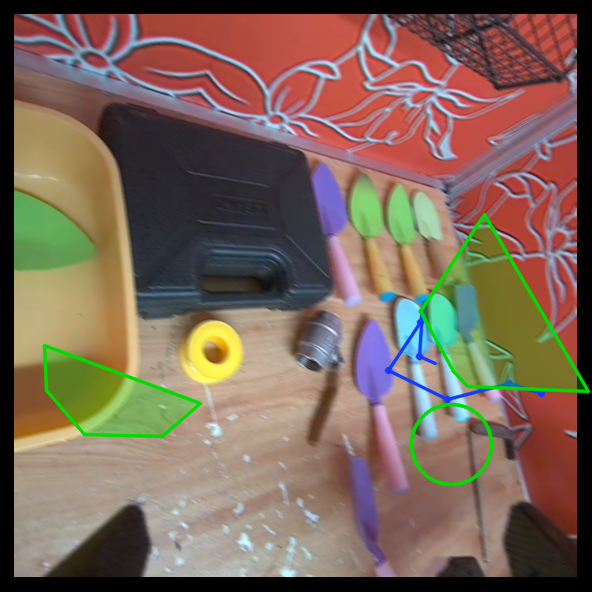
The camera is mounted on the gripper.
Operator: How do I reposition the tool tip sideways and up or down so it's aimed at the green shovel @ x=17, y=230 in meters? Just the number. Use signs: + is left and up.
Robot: 0.266, 0.002
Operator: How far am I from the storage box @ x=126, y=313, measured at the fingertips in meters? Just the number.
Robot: 0.258
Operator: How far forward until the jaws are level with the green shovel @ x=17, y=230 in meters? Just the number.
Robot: 0.254
